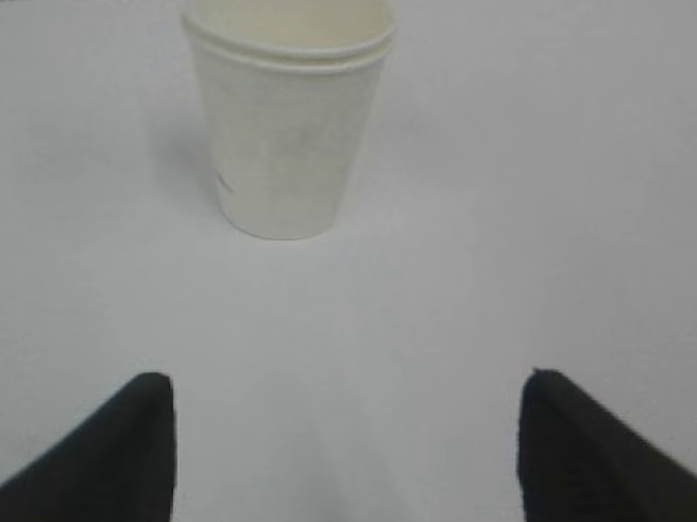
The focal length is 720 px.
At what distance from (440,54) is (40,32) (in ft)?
0.748

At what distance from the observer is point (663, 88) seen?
42.0 centimetres

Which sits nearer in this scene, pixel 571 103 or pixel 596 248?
pixel 596 248

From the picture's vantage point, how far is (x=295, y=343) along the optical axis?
0.253 meters

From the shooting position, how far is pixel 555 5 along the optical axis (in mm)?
495

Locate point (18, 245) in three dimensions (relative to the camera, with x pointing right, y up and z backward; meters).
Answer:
(-0.126, 0.006, -0.274)

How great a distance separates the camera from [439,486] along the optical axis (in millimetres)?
218

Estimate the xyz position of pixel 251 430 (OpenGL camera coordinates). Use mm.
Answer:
(-30, -52, -225)

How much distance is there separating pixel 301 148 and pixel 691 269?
0.559 ft

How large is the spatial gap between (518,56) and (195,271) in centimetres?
25.9

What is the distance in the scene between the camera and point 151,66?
0.382 m

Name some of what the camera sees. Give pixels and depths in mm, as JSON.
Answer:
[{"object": "paper cup", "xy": [286, 100], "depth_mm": 241}]

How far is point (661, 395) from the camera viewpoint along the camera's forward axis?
0.826 feet

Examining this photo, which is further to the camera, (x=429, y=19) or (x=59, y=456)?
(x=429, y=19)

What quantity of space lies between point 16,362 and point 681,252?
26.2 centimetres

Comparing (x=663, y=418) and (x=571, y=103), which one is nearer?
(x=663, y=418)

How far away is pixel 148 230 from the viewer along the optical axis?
28.8cm

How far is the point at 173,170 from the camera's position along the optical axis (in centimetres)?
31.8
